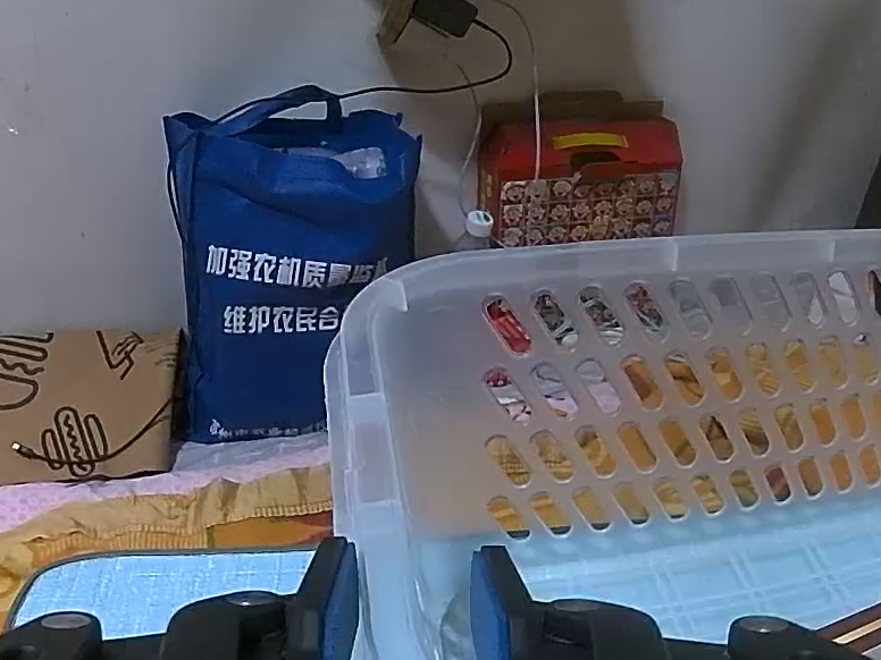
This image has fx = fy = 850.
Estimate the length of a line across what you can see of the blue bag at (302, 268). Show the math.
Physical span ~ 38.1 cm
Edge pixels: (289, 90), (314, 430)
Span in the image = sqrt((314 - 289)**2 + (430 - 90)**2) = 341 px
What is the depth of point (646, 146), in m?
1.044
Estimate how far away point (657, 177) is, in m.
1.057
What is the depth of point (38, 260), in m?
0.918
